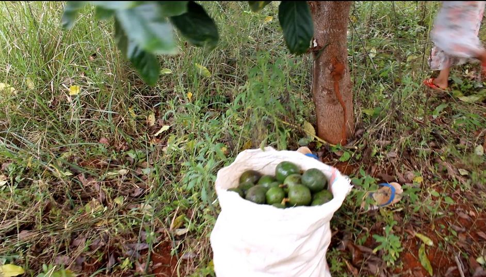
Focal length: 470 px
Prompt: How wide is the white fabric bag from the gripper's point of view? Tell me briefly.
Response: The estimated width of the white fabric bag is 0.52 m.

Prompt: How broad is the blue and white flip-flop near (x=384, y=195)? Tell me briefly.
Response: Edge to edge, the blue and white flip-flop near (x=384, y=195) spans 0.11 m.

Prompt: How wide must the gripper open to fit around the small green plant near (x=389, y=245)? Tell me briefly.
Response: The true width of the small green plant near (x=389, y=245) is 0.12 m.

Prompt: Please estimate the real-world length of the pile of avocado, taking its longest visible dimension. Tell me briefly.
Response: A ruler laid along the pile of avocado would read about 0.40 m.

